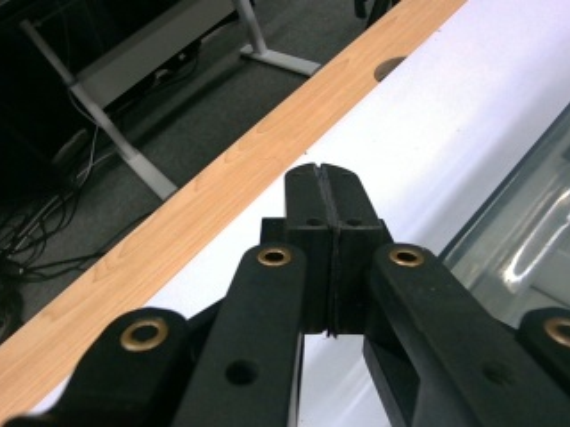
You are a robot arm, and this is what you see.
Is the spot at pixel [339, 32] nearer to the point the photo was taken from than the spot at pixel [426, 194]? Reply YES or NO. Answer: NO.
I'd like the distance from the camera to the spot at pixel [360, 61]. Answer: 0.43 meters.
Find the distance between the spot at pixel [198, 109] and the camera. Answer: 1.74 meters.
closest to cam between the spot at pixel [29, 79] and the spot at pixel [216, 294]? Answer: The spot at pixel [216, 294].
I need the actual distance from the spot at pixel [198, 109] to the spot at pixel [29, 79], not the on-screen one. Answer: 0.65 meters.
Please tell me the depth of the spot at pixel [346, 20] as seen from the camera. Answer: 1.85 meters.
